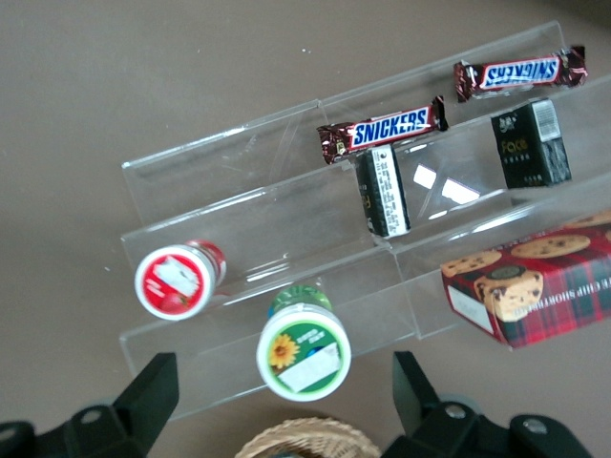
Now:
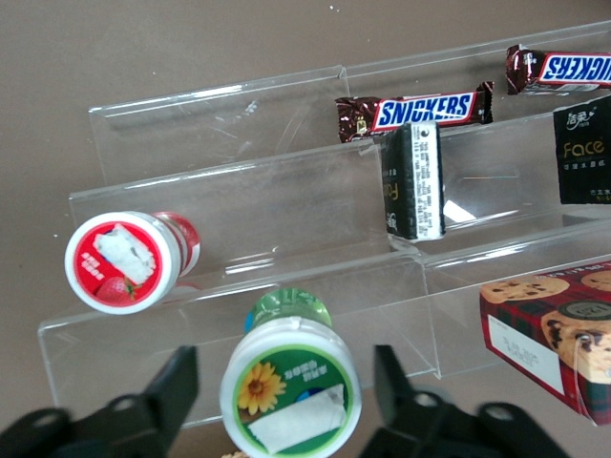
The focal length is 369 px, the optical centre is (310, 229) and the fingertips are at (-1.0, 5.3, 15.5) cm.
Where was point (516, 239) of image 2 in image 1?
[467, 224]
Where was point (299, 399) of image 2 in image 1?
[308, 355]
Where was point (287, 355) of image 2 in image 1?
[297, 328]
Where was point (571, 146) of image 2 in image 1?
[506, 144]
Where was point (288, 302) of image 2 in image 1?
[297, 295]
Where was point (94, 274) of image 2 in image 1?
[157, 293]
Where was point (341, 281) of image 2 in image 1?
[335, 275]
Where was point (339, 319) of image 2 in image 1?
[339, 304]
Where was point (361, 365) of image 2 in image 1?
[358, 336]
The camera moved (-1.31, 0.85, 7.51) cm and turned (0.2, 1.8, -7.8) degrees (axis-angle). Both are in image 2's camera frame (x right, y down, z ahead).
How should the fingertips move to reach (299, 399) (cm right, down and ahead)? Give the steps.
Same point in image 1: (308, 355)
Lens distortion: small
Without the rotation = (308, 355) rotated by (-0.2, -1.8, 7.8) degrees = (279, 354)
Shift in y = 354 - 399 = -45 px
Pixels from centre = 354 - 229 = 125 px
Depth = (focal length · move down - pixels from centre · move ahead) / shift = (369 · 0.85 - 125 · 7.51) / (-45) = (313.65 - 938.75) / (-45) = -625.1 / (-45) = 13.9 cm
Right of the camera = (x - centre x) · depth / focal length = (299 - 310) · 13.9 / 369 = -0.4 cm
Down from the camera = (y - centre y) · depth / focal length = (399 - 229) · 13.9 / 369 = 6.4 cm
From the fingertips = (right, down, depth) - fingertips = (-0.4, 6.4, 13.9) - (-1.0, 5.3, 15.5) = (0.6, 1.1, -1.6) cm
Between the fingers? yes
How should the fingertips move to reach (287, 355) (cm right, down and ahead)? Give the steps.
Same point in image 1: (297, 328)
Lens distortion: small
Without the rotation = (297, 328) rotated by (-0.2, -1.8, 7.8) degrees = (272, 326)
Shift in y = 326 - 355 = -29 px
Pixels from centre = 326 - 229 = 97 px
Depth = (focal length · move down - pixels from centre · move ahead) / shift = (369 · 0.85 - 97 · 7.51) / (-29) = (313.65 - 728.47) / (-29) = -414.82 / (-29) = 14.3 cm
Right of the camera = (x - centre x) · depth / focal length = (287 - 310) · 14.3 / 369 = -0.9 cm
Down from the camera = (y - centre y) · depth / focal length = (355 - 229) · 14.3 / 369 = 4.9 cm
From the fingertips = (right, down, depth) - fingertips = (-0.9, 4.9, 14.3) - (-1.0, 5.3, 15.5) = (0.1, -0.4, -1.2) cm
Between the fingers? yes
